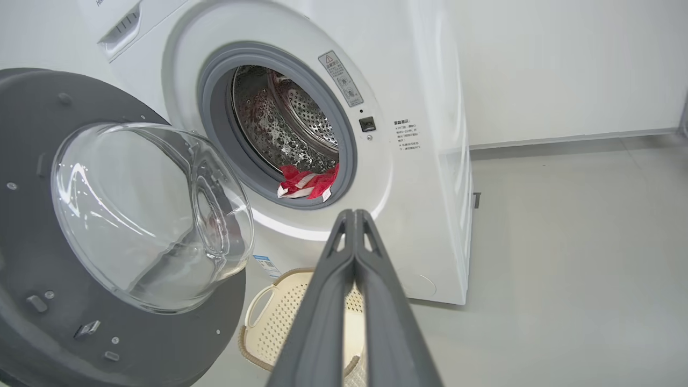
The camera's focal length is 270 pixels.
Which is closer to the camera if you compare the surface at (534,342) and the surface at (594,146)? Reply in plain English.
Looking at the surface at (534,342) and the surface at (594,146), the camera sits closer to the surface at (534,342).
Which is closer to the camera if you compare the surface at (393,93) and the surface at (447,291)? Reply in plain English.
Looking at the surface at (393,93) and the surface at (447,291), the camera sits closer to the surface at (393,93).
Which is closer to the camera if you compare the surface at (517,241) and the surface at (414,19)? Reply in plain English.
Looking at the surface at (517,241) and the surface at (414,19), the camera sits closer to the surface at (414,19).
